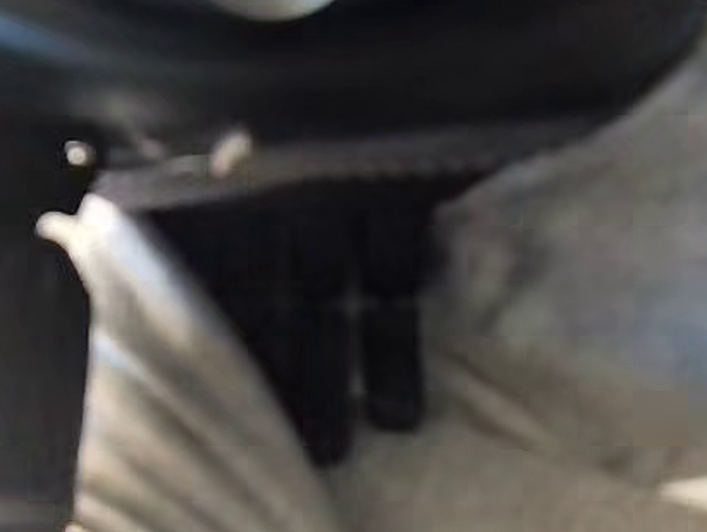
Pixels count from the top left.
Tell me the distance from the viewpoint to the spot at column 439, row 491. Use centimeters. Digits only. 10.8
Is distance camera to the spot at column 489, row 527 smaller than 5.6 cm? no
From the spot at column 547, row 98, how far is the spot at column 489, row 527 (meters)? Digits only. 0.084
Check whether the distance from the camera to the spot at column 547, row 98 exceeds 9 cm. no
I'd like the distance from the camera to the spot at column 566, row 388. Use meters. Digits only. 0.115
